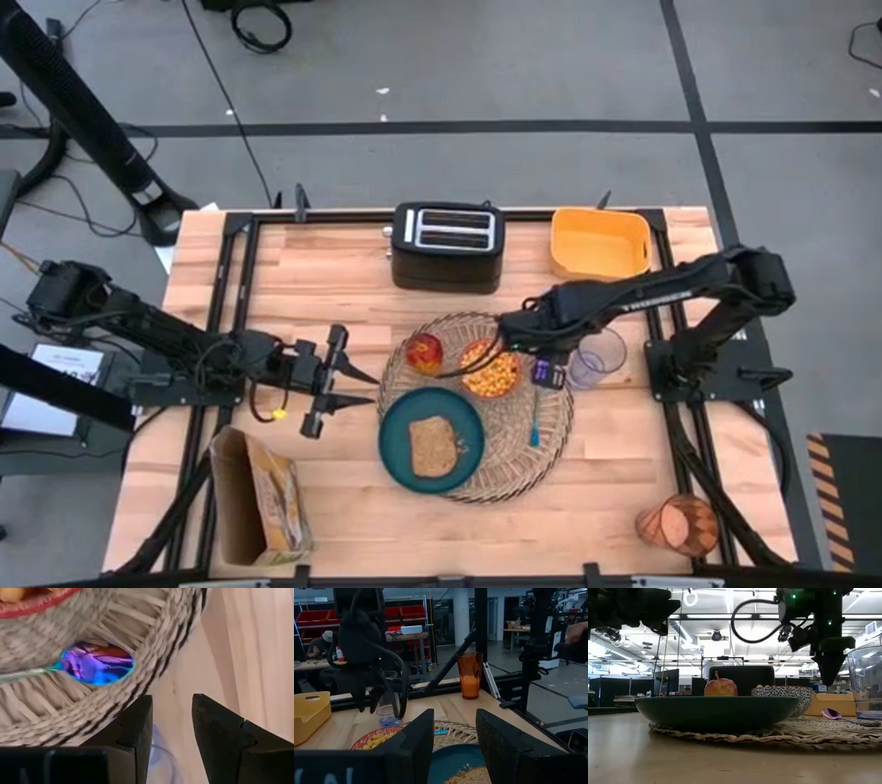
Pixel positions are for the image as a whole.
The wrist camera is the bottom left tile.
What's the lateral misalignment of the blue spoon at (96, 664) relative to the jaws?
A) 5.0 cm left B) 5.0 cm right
A)
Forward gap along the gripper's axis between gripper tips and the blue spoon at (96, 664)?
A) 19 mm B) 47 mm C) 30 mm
B)
